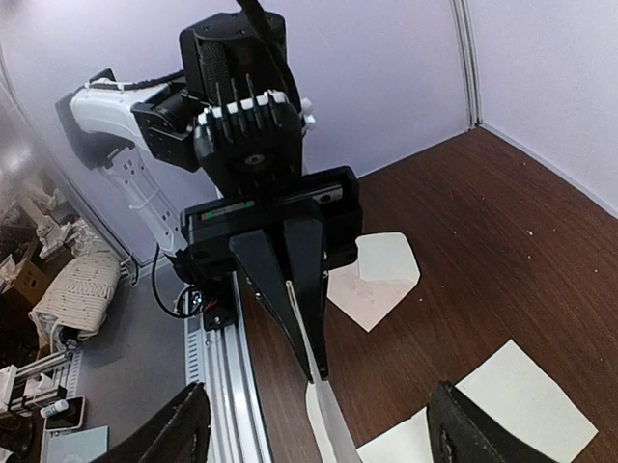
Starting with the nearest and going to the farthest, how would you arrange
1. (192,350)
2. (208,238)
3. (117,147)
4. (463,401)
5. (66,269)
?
1. (463,401)
2. (208,238)
3. (117,147)
4. (192,350)
5. (66,269)

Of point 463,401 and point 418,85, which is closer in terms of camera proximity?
point 463,401

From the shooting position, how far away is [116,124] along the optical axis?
0.285 metres

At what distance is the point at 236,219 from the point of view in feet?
0.546

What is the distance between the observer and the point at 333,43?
24.10 inches

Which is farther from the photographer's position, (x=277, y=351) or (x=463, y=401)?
(x=277, y=351)

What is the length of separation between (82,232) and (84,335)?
0.459m

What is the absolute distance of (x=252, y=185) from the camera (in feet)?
0.552

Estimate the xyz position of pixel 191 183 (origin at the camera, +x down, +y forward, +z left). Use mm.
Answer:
(-106, 719, 282)

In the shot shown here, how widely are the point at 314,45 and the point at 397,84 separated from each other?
0.224m

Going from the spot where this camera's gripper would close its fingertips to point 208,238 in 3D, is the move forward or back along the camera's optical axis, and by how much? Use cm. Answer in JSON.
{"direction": "forward", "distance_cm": 6.9}

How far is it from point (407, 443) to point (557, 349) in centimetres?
23.9

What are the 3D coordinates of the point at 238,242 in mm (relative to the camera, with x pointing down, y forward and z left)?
(7, 159, 37)

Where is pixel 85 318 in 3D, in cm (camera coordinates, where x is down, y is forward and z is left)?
(20.8, 61.6, 53.1)

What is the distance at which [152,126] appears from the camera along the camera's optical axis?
0.782 feet

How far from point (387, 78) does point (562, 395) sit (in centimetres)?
70.2

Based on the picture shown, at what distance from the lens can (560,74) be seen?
45.7 centimetres

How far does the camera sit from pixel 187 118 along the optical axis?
231mm

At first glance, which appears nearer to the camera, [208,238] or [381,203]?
[208,238]

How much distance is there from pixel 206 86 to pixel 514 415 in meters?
0.468

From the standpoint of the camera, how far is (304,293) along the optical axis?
0.154 m

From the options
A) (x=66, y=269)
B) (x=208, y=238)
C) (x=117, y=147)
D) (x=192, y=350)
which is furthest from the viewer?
(x=66, y=269)

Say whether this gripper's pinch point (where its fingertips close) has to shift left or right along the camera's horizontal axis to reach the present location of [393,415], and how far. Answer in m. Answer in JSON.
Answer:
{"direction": "right", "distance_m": 0.102}

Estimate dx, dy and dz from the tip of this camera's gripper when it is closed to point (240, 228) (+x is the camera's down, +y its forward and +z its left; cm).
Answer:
(-5.5, 7.2, 3.8)

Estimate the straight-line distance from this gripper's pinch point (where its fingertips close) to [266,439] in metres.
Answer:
0.392

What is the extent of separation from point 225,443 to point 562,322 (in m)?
0.521

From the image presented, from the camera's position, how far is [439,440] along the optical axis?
0.082 m
